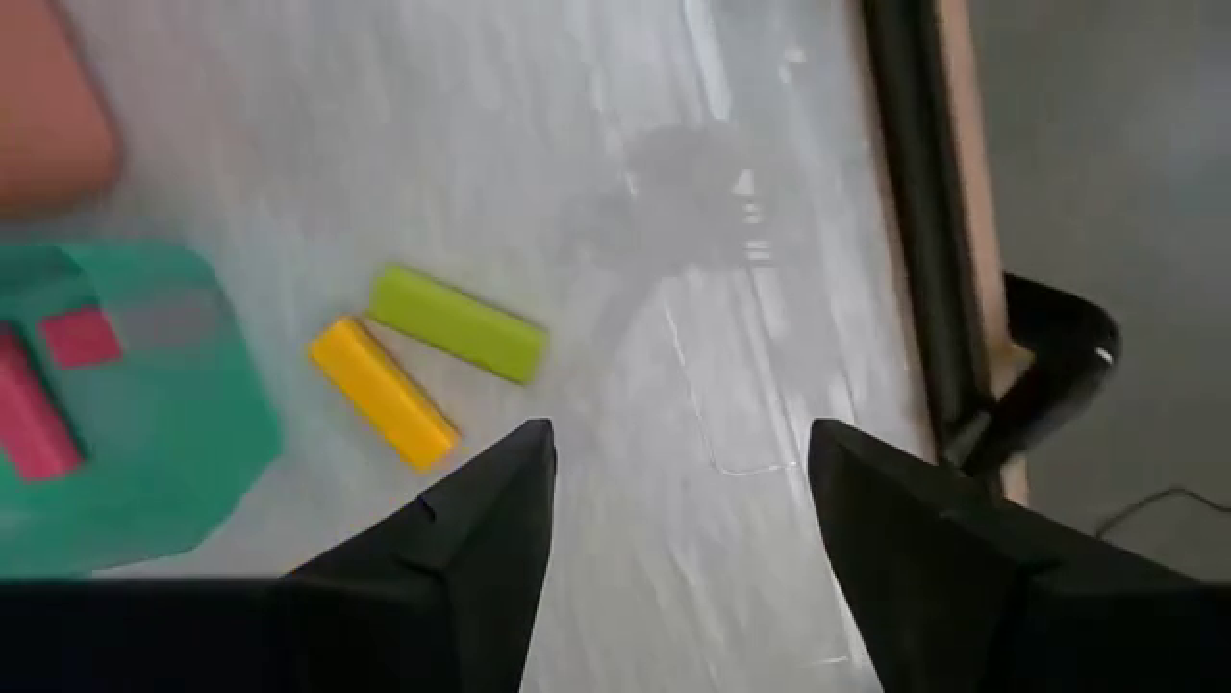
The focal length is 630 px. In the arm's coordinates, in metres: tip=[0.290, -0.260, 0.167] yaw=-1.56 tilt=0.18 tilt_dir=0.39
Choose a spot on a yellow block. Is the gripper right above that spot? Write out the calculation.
Yellow block: pixel (387, 391)
Going straight down, the gripper lands at: (666, 313)
Offset right in the image: about -0.125 m
Offset up in the image: about -0.035 m
Image right, in the arm's axes = (cos(yaw), sin(yaw)) = (cos(-1.56), sin(-1.56)) = (0.011, -1.000)
Image up, in the arm's axes = (-sin(yaw), cos(yaw)) = (1.000, 0.011)
Move = offset right * image right + offset up * image up = -0.125 * (0.011, -1.000) + (-0.035) * (1.000, 0.011) = (-0.036, 0.125) m
Goal = tip + move = (0.290, -0.260) + (-0.036, 0.125) = (0.254, -0.135) m
Length of the move = sqrt((-0.036)^2 + 0.125^2) = 0.130 m
Lined up (within 0.02 m)? 0.130 >= 0.02, so no
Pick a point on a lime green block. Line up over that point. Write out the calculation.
Lime green block: pixel (458, 326)
Going straight down, the gripper lands at: (666, 313)
Offset right in the image: about -0.091 m
Offset up in the image: about -0.004 m
Image right, in the arm's axes = (cos(yaw), sin(yaw)) = (cos(-1.56), sin(-1.56)) = (0.011, -1.000)
Image up, in the arm's axes = (-sin(yaw), cos(yaw)) = (1.000, 0.011)
Move = offset right * image right + offset up * image up = -0.091 * (0.011, -1.000) + (-0.004) * (1.000, 0.011) = (-0.005, 0.091) m
Goal = tip + move = (0.290, -0.260) + (-0.005, 0.091) = (0.285, -0.169) m
Length of the move = sqrt((-0.005)^2 + 0.091^2) = 0.091 m
Lined up before moving (within 0.02 m)? 0.091 >= 0.02, so no
